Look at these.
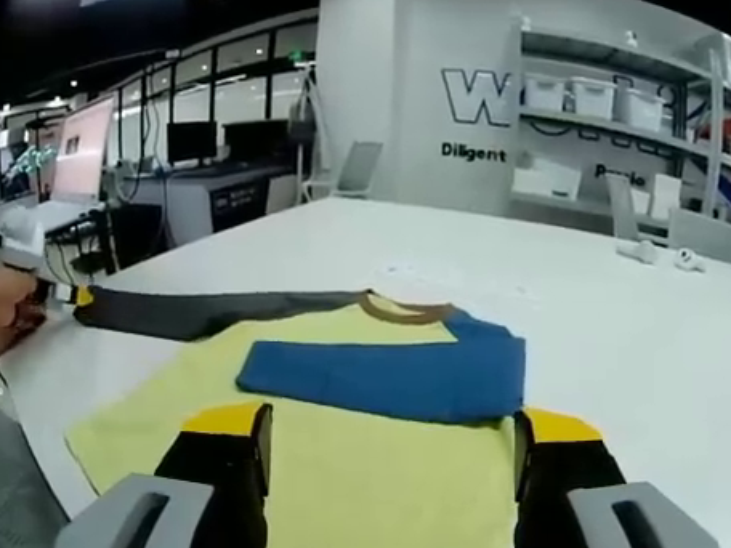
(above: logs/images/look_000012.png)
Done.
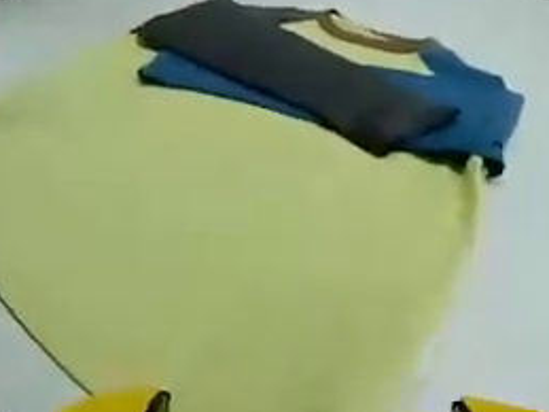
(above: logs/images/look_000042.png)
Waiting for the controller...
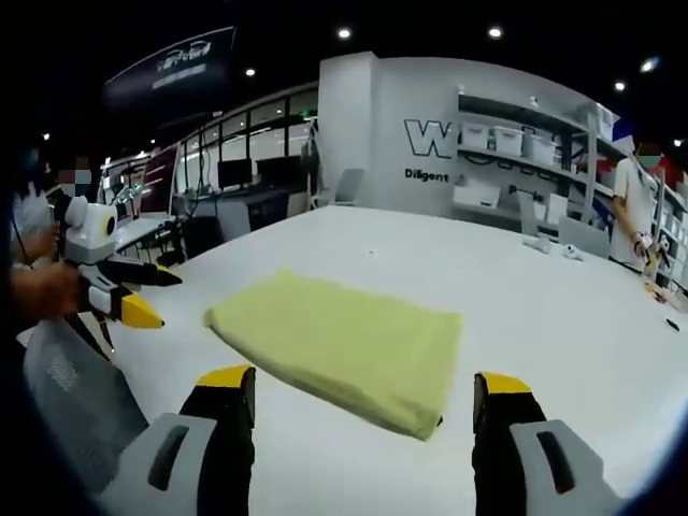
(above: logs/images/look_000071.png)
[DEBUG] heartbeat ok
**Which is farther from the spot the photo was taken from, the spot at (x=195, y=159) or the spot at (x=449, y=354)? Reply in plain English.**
The spot at (x=195, y=159) is the farther one.

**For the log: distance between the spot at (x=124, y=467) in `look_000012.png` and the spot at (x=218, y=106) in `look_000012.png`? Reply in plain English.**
4689 millimeters or so.

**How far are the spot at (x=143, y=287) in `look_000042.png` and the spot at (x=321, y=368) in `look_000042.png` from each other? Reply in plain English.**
85 millimeters

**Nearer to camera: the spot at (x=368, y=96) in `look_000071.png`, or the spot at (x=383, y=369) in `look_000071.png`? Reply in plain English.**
The spot at (x=383, y=369) in `look_000071.png`, it seems.

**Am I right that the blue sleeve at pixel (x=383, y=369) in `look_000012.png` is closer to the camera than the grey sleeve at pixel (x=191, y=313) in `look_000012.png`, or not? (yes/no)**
Yes

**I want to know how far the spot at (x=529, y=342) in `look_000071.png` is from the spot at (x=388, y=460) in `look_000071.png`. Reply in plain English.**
It comes to 284 millimeters.

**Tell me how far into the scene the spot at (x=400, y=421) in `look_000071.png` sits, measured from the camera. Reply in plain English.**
Its depth is about 181 millimeters.

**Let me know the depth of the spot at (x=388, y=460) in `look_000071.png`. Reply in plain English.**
It's roughly 151 millimeters from the lens.

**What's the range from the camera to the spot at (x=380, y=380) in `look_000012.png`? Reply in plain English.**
Depth: 328 millimeters.

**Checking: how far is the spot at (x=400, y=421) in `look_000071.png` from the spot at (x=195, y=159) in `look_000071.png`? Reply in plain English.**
It's about 6730 millimeters.

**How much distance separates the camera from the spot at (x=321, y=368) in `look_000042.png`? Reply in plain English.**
Close to 170 millimeters.

